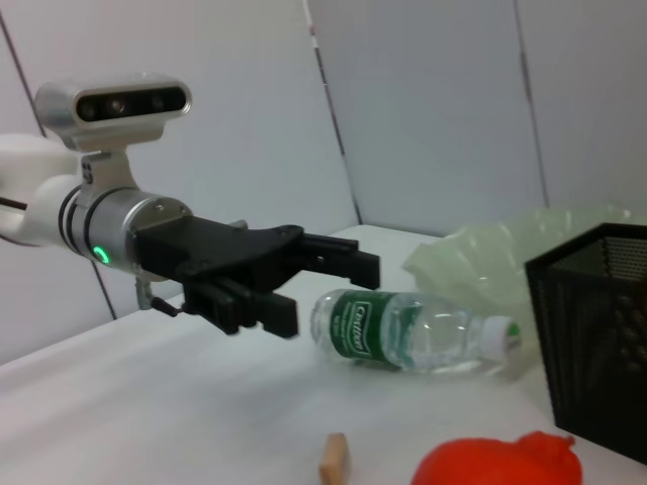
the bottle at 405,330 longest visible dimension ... 175 mm
